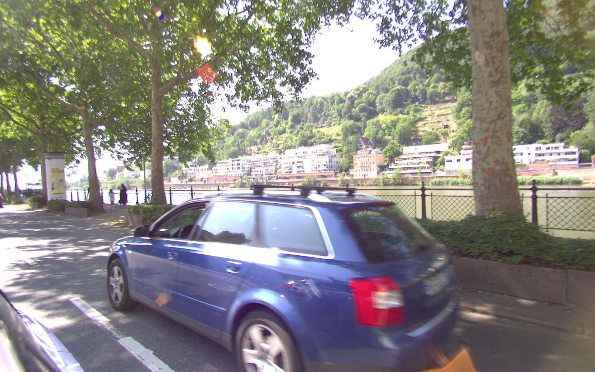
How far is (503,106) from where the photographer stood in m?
4.67

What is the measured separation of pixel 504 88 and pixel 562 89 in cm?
476

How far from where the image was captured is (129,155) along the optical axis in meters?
28.5

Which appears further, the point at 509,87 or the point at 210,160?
the point at 210,160

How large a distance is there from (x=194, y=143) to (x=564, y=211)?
19244mm

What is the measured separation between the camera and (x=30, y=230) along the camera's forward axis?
36.2 feet

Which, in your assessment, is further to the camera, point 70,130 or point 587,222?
point 70,130

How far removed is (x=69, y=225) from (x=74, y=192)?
24.3 meters

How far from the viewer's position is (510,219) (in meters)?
4.66

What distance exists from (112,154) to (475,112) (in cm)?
3316

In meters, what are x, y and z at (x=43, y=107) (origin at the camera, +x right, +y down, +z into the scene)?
(-19.52, -5.94, 24.24)

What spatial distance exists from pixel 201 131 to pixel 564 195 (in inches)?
825

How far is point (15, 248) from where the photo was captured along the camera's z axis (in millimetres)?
7652

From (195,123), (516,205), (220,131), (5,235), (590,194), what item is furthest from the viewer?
(220,131)

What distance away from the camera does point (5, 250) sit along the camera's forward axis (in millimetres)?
7392

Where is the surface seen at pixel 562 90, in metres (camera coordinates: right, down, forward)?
(6.69, -2.28, 7.67)

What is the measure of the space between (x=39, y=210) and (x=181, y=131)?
1329 centimetres

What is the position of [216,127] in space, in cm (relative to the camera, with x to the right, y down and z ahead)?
(-586, -426, 2363)

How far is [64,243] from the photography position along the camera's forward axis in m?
8.58

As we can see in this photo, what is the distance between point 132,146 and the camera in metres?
27.5

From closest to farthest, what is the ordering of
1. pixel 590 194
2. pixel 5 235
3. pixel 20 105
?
1. pixel 590 194
2. pixel 5 235
3. pixel 20 105

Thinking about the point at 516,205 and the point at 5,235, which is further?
the point at 5,235

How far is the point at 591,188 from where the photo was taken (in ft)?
21.4
